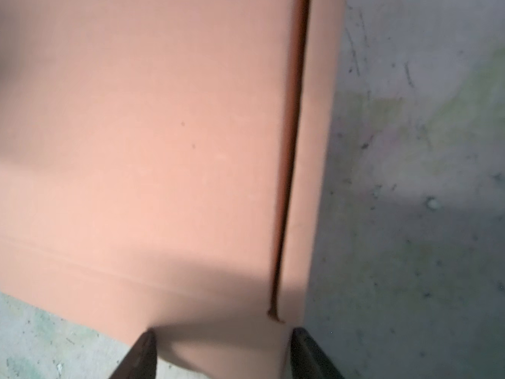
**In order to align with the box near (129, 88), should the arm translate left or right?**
left

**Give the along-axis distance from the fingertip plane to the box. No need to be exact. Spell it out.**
six millimetres

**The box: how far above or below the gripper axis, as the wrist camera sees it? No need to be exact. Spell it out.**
up by eighty-one millimetres

